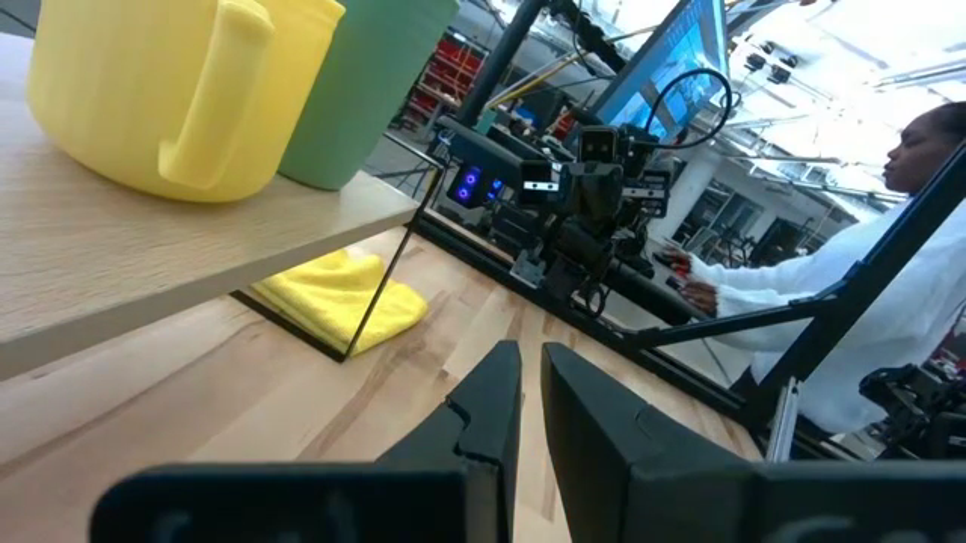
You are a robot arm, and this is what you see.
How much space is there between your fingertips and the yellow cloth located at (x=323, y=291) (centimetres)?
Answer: approx 36.8 centimetres
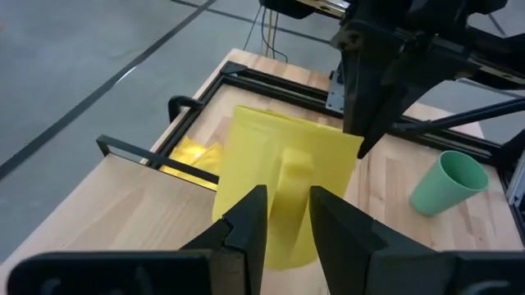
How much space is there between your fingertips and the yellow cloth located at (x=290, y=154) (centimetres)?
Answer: approx 2.4 centimetres
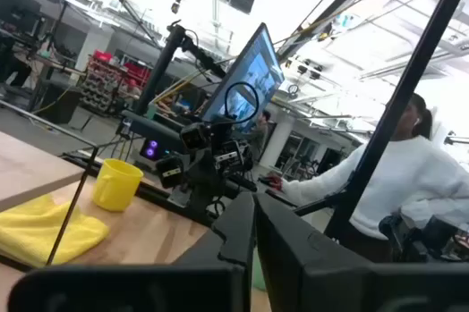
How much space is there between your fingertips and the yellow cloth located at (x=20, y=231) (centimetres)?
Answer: approx 40.8 centimetres
